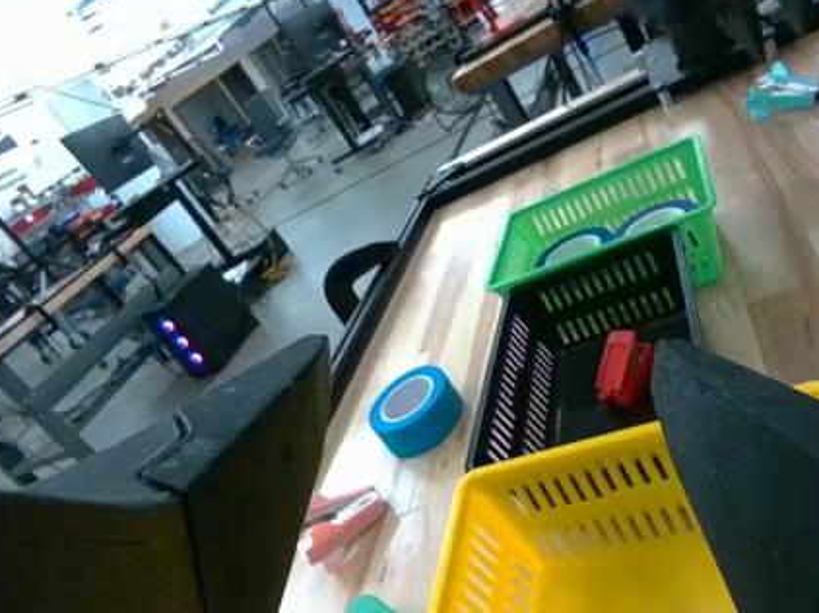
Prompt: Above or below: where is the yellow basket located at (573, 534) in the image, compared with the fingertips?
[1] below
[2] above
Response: [1] below

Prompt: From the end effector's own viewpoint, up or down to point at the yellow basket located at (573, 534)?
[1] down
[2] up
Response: [1] down

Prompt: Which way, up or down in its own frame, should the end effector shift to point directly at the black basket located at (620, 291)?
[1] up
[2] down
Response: [2] down

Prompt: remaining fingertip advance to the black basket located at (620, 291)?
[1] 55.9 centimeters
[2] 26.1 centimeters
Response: [2] 26.1 centimeters

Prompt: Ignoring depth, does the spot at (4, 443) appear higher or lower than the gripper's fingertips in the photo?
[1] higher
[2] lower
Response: [2] lower

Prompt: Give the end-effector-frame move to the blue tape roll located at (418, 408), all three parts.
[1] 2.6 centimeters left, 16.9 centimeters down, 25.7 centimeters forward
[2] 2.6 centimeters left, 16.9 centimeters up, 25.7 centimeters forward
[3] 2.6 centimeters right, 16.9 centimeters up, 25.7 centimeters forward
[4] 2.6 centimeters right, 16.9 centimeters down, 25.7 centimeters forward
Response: [1] 2.6 centimeters left, 16.9 centimeters down, 25.7 centimeters forward

